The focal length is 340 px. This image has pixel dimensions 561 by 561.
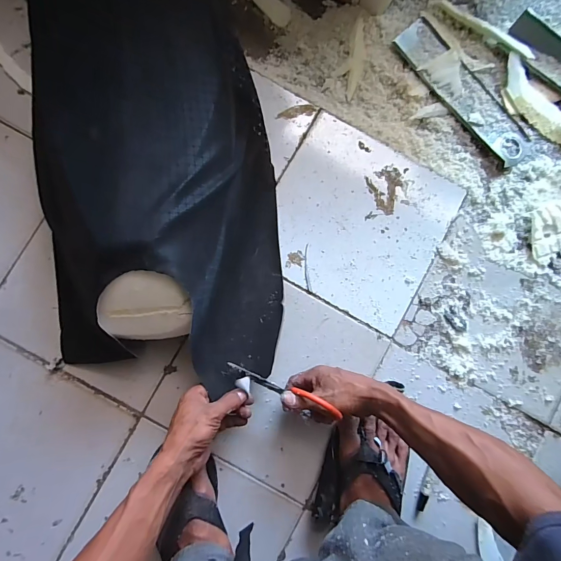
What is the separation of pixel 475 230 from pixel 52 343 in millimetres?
715

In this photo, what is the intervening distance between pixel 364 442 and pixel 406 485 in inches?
4.36

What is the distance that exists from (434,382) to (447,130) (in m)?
0.436

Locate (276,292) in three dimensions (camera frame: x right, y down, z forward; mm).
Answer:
(-4, 20, 535)

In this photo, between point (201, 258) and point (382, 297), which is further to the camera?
point (382, 297)

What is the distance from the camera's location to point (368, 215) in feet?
1.888

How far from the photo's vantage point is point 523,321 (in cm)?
55.1

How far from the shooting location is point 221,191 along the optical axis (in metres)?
0.487

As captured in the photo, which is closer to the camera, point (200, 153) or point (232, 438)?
point (200, 153)

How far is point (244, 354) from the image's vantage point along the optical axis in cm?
51.0

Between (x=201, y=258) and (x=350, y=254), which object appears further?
(x=350, y=254)

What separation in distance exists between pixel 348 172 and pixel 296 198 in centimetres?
10.2

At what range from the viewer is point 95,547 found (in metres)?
0.347

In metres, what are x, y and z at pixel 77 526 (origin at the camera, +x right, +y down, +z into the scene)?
(-0.304, 0.372, 0.526)

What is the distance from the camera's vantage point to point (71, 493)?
53.0cm

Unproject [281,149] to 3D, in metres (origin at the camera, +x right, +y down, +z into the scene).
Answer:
(0.005, -0.222, 0.584)

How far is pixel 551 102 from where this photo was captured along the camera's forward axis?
0.582 m

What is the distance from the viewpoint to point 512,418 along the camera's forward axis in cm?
54.2

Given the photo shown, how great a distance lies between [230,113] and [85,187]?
0.228m

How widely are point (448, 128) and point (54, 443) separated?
0.828 m

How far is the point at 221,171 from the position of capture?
48.9cm
